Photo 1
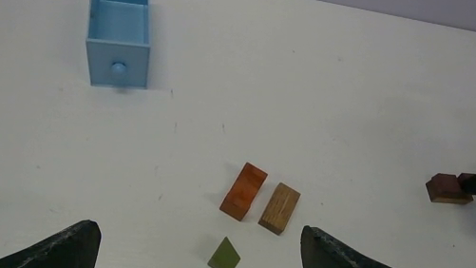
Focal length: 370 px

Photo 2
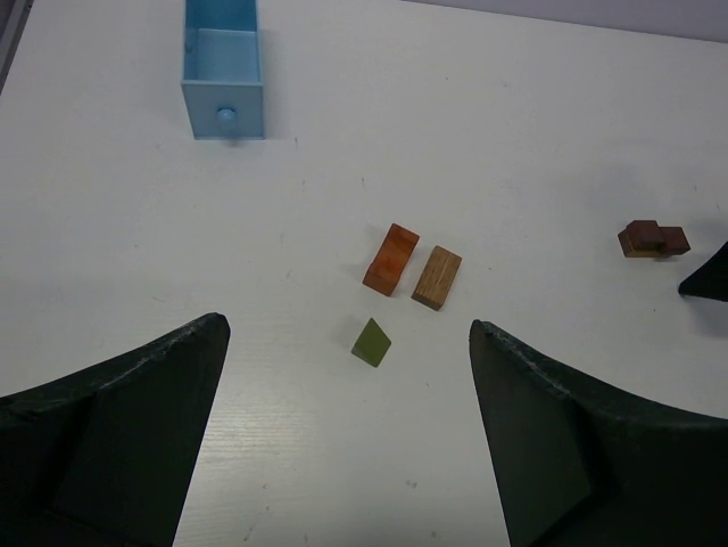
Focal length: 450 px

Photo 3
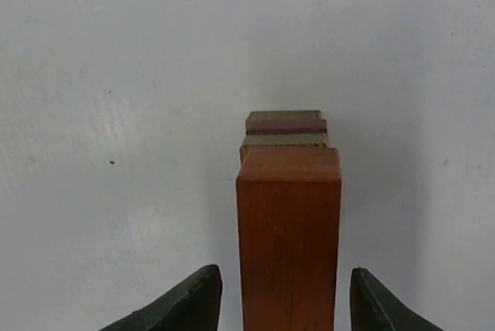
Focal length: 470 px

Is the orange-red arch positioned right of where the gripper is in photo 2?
Yes

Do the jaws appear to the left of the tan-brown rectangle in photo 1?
Yes

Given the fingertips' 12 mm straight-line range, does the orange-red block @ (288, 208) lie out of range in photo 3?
Yes

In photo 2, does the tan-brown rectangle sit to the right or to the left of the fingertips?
Right

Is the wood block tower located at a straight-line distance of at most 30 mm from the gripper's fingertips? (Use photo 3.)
Yes

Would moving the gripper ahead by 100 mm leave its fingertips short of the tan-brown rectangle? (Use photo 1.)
Yes

